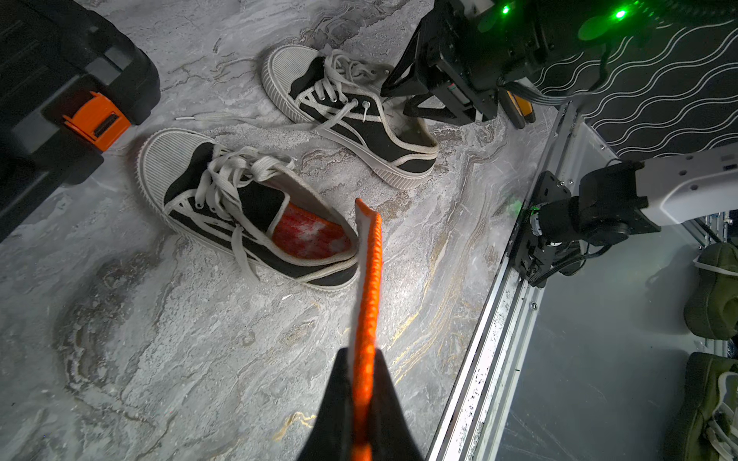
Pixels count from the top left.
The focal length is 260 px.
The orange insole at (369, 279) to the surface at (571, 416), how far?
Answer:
~497 millimeters.
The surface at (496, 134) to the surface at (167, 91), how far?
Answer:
~491 millimeters.
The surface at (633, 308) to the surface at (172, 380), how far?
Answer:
~724 millimeters.
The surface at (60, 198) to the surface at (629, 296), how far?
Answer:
~838 millimeters.
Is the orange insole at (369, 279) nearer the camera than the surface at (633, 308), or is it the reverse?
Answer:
The orange insole at (369, 279).
